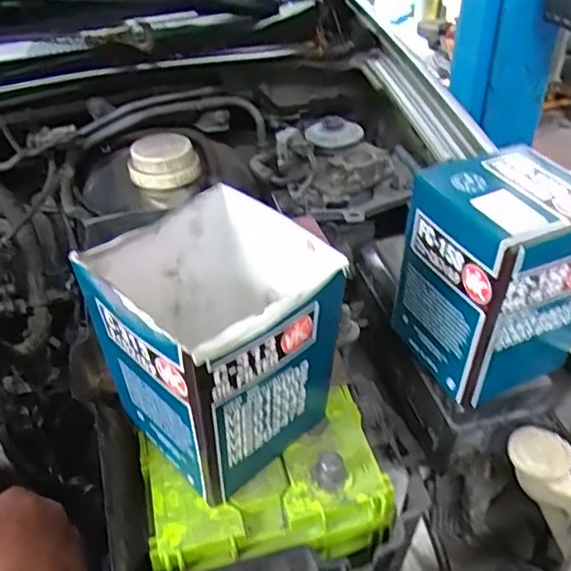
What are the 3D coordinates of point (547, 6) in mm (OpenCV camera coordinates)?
(650, -691, 1458)

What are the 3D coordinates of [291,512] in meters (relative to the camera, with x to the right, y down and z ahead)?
(0.004, 0.152, 0.392)

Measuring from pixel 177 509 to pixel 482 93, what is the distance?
1.648 metres

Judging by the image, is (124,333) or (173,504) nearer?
(124,333)

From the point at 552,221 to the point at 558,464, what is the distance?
17.8cm

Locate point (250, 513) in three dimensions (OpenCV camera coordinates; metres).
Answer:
(-0.024, 0.154, 0.396)

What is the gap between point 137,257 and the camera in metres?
0.373

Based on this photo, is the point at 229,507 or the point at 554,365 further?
the point at 554,365

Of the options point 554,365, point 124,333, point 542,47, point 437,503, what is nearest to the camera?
point 124,333

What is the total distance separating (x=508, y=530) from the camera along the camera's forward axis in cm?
57.2

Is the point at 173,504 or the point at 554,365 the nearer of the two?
the point at 173,504

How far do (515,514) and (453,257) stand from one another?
290 millimetres

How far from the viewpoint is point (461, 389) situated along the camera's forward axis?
44.1 centimetres

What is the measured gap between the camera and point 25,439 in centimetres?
49.9

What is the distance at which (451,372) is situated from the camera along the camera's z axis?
446 millimetres

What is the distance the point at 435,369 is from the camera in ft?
1.530

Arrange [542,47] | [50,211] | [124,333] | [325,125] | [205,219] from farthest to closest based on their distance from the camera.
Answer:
[542,47] → [50,211] → [325,125] → [205,219] → [124,333]

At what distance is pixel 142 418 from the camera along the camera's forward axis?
0.412 meters

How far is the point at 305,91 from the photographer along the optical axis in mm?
810

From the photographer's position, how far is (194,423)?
0.333m

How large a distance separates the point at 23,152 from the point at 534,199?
57.1 cm

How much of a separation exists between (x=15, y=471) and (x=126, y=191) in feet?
1.370

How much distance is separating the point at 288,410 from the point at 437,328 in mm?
140
